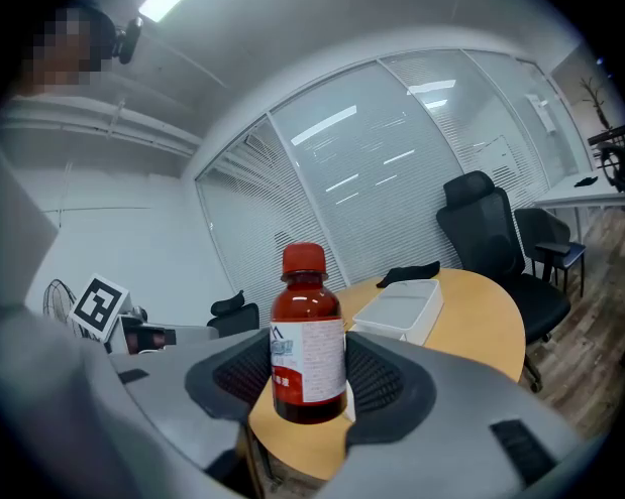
For the log: distance between the surface at (336, 286) and the surface at (321, 315) (metres)?
0.98 m
I want to know how far the surface at (253, 164) is from the surface at (249, 153). Measure in metres.
0.13 m
In this picture, how far from the camera is the surface at (249, 153) (metres)?
1.13 m
What's the camera depth reading for the surface at (336, 286) (metres)?
1.03 m
Which sits closer to the camera, the surface at (321, 315) or the surface at (254, 214), in this frame?
the surface at (321, 315)
